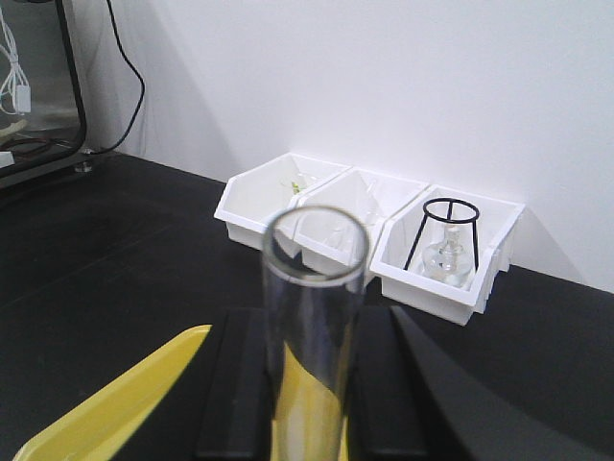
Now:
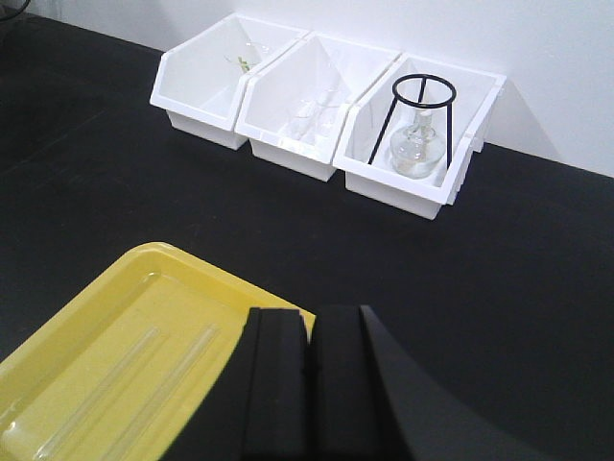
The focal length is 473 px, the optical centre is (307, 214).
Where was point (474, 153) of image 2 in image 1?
[500, 271]
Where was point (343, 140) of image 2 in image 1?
[380, 248]
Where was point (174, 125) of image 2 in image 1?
[230, 237]
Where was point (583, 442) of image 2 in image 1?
out of view
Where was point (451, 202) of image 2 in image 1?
[481, 310]
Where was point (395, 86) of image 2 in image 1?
[425, 206]
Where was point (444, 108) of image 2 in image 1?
[469, 224]
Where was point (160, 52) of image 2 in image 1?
[223, 182]
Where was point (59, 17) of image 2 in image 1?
[142, 155]
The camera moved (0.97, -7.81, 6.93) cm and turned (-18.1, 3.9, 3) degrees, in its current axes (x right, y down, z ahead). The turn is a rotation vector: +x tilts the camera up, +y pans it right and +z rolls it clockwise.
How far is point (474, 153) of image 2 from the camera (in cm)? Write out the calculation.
Same point in image 1: (500, 271)
Lens distortion: small
With the camera's turn undone = (500, 271) rotated by (18.1, -3.9, -3) degrees = (465, 111)
Parallax in y = 111 − 153 = -42 px
Pixels from centre = 111 − 214 = -103 px
Depth = (focal length × move down − pixels from centre × move ahead) / parallax = (473 × (-7.81) − (-103) × 6.93) / (-42) = (-3694.13 − (-713.79)) / (-42) = -2980.34 / (-42) = 71.0 cm
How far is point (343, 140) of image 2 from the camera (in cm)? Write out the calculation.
Same point in image 1: (380, 248)
Lens distortion: small
With the camera's turn undone = (380, 248) rotated by (18.1, -3.9, -3) degrees = (346, 93)
Parallax in y = 93 − 140 = -47 px
Pixels from centre = 93 − 214 = -121 px
Depth = (focal length × move down − pixels from centre × move ahead) / parallax = (473 × (-7.81) − (-121) × 6.93) / (-47) = (-3694.13 − (-838.53)) / (-47) = -2855.6 / (-47) = 60.8 cm
